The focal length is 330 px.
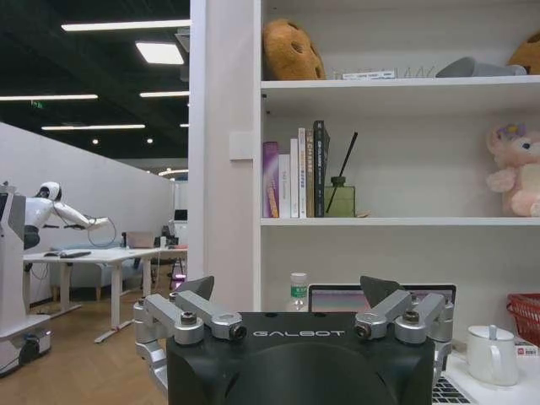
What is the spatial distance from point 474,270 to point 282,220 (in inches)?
25.70

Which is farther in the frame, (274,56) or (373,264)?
(373,264)

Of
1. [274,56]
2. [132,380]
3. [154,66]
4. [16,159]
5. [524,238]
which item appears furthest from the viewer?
[154,66]

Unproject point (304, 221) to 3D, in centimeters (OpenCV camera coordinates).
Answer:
(8.1, 3.7, 81.1)

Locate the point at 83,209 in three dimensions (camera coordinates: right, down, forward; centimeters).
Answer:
(-273.0, 5.2, 482.4)

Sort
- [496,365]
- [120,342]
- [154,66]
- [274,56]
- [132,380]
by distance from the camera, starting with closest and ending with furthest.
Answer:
[496,365]
[274,56]
[132,380]
[120,342]
[154,66]

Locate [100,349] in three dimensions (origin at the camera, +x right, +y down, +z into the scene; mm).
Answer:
(-1410, 1193, 2732)

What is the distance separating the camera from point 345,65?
105.7cm

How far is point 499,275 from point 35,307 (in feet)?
14.967

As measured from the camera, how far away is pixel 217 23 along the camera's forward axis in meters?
1.103

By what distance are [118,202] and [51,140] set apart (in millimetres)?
1598

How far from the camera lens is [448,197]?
102.6cm

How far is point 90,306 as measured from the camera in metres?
3.974

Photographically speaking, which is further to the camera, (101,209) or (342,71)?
(101,209)

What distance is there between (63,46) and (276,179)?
16.662ft

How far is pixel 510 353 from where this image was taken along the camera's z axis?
0.675 meters

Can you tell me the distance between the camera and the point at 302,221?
2.661ft

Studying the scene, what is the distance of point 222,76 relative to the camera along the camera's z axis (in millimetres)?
1096

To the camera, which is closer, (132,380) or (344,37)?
(344,37)

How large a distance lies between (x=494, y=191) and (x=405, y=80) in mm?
493

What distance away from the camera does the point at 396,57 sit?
3.437ft

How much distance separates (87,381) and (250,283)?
6.117 ft

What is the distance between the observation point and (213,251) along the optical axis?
1.075 metres
